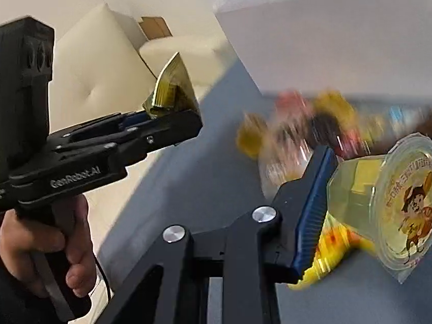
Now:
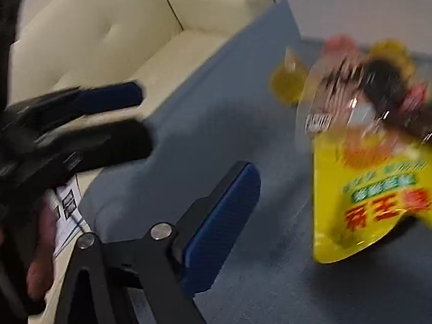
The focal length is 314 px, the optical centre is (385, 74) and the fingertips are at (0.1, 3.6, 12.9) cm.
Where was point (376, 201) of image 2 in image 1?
[327, 233]
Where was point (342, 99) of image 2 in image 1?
[291, 149]
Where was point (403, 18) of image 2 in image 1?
[339, 68]
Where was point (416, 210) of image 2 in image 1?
[359, 239]
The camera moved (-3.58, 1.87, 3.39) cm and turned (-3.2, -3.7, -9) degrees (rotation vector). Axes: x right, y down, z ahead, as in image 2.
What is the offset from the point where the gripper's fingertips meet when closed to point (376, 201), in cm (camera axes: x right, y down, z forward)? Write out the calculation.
In image 1: (327, 233)
Lens distortion: too large to triangulate
Depth ≈ 15.2 cm
Right of the camera ≈ -0.5 cm
Down from the camera ≈ 6.5 cm
From the fingertips = (right, down, depth) - fingertips = (-0.5, 6.5, 15.2) - (0.1, 3.6, 12.9) = (-0.6, 2.9, 2.3) cm
Between the fingers? no
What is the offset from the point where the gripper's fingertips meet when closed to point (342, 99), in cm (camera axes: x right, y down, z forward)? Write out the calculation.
In image 1: (291, 149)
Lens distortion: too large to triangulate
Depth ≈ 19.7 cm
Right of the camera = (x - centre x) * depth / focal length = (342 - 385) * 19.7 / 314 = -2.7 cm
Down from the camera = (y - centre y) * depth / focal length = (99 - 74) * 19.7 / 314 = 1.6 cm
From the fingertips = (right, down, depth) - fingertips = (-2.7, 1.6, 19.7) - (0.1, 3.6, 12.9) = (-2.8, -2.0, 6.8) cm
Between the fingers? no
